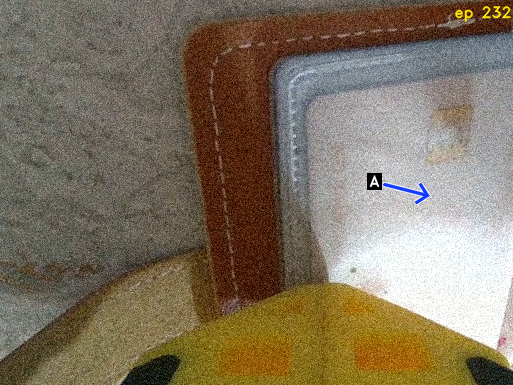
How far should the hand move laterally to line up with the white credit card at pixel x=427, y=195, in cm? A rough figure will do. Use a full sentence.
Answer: The lateral offset of the white credit card at pixel x=427, y=195 from the gripper fingertips is 2 cm to the right.
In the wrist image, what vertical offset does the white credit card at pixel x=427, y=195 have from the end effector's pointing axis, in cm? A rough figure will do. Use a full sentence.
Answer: Measured in the wrist cam image, the white credit card at pixel x=427, y=195's vertical distance from the end effector's aim line is 2 cm up.
